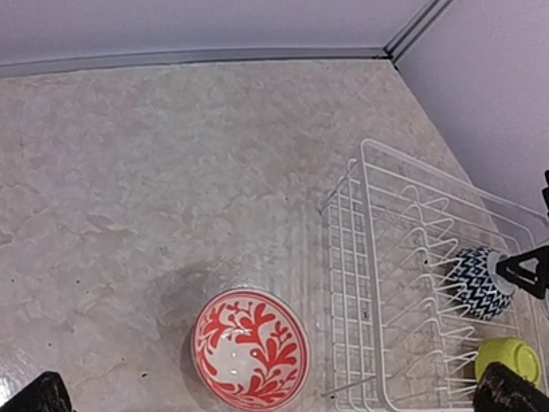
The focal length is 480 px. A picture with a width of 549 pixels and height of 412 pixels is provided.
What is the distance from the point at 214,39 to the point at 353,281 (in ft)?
1.304

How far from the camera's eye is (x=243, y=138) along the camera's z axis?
23.79 inches

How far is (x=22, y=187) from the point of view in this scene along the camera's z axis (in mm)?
424

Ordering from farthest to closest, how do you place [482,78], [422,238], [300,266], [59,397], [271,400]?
1. [482,78]
2. [422,238]
3. [300,266]
4. [271,400]
5. [59,397]

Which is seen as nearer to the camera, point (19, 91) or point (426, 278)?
point (19, 91)

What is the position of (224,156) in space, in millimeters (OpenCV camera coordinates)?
(-61, -60, 574)

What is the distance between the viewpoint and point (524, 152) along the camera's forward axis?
2.658 ft

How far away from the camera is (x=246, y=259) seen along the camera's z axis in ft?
1.699

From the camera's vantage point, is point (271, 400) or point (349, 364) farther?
point (349, 364)

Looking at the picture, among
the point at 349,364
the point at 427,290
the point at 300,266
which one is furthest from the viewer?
the point at 427,290

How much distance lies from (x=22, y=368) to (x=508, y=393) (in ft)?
1.260

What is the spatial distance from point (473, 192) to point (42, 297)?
2.368 ft

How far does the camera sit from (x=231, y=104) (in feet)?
2.048

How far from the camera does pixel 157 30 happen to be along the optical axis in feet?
1.939

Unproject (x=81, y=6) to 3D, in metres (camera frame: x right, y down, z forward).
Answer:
(-0.225, -0.229, 0.484)

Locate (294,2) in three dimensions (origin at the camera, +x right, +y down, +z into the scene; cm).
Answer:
(3.2, -30.9, 67.5)

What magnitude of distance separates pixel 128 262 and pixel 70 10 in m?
0.298

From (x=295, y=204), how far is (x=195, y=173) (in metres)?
0.134

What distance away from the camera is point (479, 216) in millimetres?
796

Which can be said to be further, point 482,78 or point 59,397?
point 482,78

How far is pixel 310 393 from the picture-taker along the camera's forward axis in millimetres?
473

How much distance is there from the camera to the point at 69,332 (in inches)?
15.15

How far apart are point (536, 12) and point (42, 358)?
0.905 m
